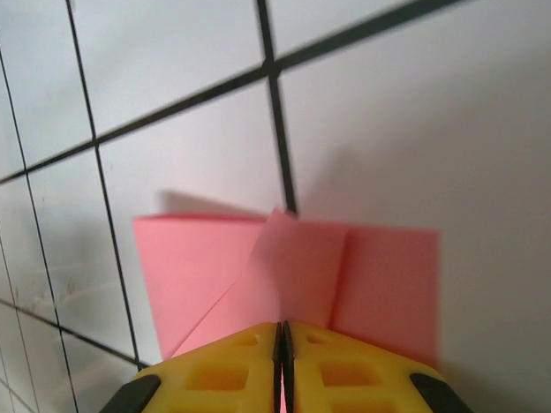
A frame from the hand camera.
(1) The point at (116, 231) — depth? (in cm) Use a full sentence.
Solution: In camera coordinates, the point at (116, 231) has a depth of 15.0 cm.
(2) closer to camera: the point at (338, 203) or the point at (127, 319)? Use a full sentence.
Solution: Between the point at (338, 203) and the point at (127, 319), the lens is nearest to the point at (338, 203).
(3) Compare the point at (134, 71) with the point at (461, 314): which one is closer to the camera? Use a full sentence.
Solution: Depth-wise, of the point at (134, 71) and the point at (461, 314), the nearer is the point at (461, 314).
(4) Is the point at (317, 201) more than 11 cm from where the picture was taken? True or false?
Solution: False.
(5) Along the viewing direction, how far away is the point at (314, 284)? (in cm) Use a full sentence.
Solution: Seen from the camera, the point at (314, 284) lies at a depth of 8.6 cm.
